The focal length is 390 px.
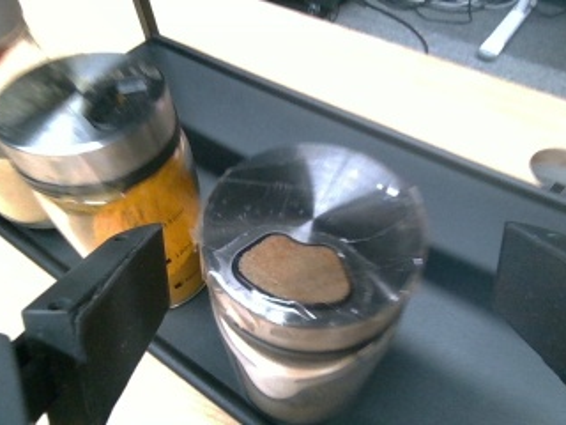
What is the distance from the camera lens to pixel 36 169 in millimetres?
112

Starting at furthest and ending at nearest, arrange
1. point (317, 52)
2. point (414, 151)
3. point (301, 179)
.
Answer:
1. point (317, 52)
2. point (414, 151)
3. point (301, 179)

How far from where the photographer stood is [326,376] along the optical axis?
9.9 centimetres

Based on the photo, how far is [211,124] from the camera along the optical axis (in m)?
0.266

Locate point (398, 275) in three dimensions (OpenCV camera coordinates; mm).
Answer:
(25, 13, 81)

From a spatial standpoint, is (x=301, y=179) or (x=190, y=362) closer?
(x=301, y=179)

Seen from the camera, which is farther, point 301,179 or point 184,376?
point 184,376

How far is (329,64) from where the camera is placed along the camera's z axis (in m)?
0.337

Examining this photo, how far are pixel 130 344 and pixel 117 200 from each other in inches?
2.34

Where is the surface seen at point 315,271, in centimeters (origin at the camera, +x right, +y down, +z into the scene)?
(0.7, 1.3, 8.1)

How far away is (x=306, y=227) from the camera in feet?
0.288

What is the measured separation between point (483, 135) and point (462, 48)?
1649mm

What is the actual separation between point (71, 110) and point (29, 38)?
0.224ft

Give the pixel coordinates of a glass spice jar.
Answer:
(308, 266)

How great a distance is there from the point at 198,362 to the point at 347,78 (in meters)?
0.252

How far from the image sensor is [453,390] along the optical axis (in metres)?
0.165

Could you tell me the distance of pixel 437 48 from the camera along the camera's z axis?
1.654 metres

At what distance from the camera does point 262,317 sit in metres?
0.076
